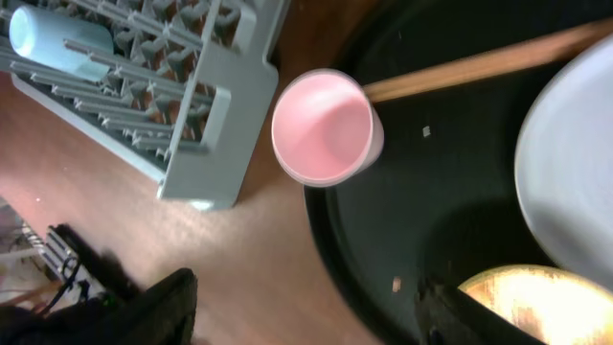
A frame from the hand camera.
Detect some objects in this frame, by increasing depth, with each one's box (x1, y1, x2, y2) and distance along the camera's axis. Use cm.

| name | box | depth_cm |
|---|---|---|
| white plate | [515, 36, 613, 289] | 22.1 |
| wooden stick | [364, 19, 613, 103] | 22.1 |
| pink cup | [272, 69, 384, 187] | 25.4 |
| gray dish rack | [0, 0, 289, 210] | 25.5 |
| black round tray | [305, 0, 613, 344] | 26.2 |
| light blue cup | [10, 5, 113, 81] | 34.9 |

